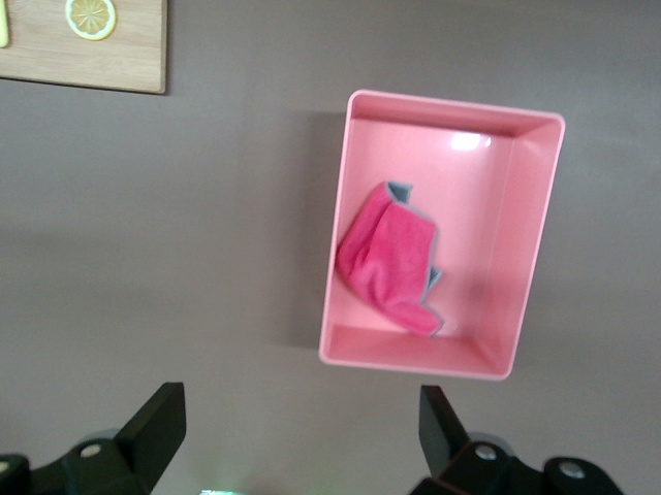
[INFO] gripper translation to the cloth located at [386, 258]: right: 3.5 in, then up: 0.1 in, then forward: 15.5 in
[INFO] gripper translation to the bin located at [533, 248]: right: 9.9 in, then up: 1.0 in, then forward: 12.2 in
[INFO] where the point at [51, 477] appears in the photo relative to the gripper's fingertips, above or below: below
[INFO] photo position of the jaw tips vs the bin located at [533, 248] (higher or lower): lower
